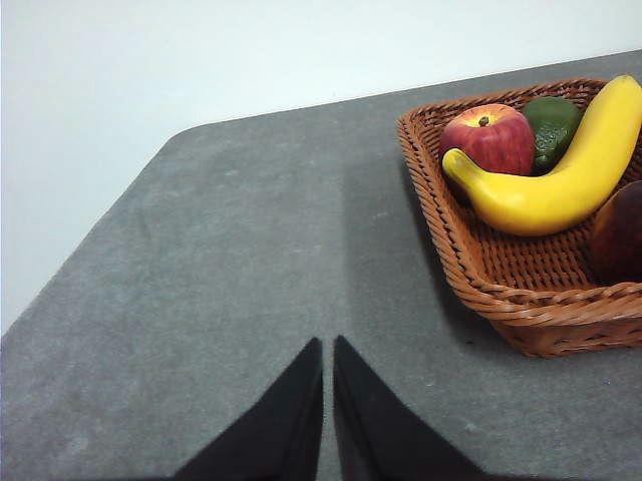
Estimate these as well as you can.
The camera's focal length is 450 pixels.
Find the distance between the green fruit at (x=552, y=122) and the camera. 0.357 m
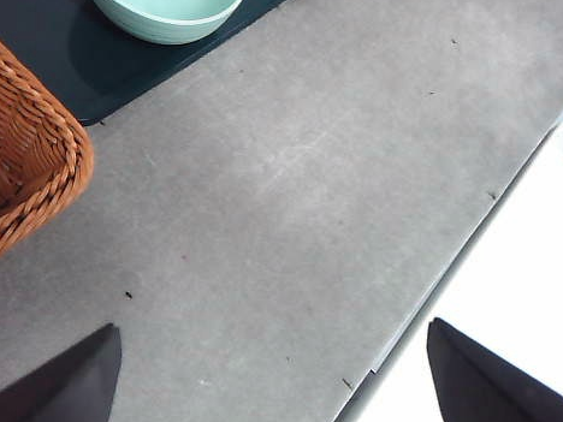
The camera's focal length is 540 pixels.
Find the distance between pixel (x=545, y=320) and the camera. 0.450 m
